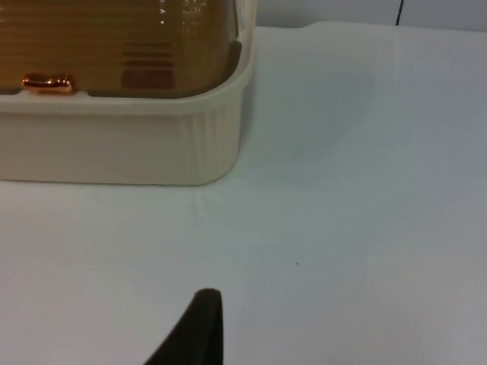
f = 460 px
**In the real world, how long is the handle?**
It's about 1.7 in long.

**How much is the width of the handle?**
roughly 0.6 in

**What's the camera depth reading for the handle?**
The depth is 15.6 in.

